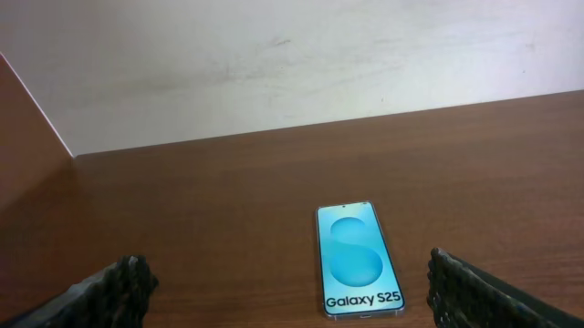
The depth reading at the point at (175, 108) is 621 mm.
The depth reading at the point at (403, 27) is 525 mm.
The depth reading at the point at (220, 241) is 364 mm.
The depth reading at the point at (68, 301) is 63 mm.
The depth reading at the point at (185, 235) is 384 mm.
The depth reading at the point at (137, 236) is 398 mm.
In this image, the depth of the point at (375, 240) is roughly 319 mm.
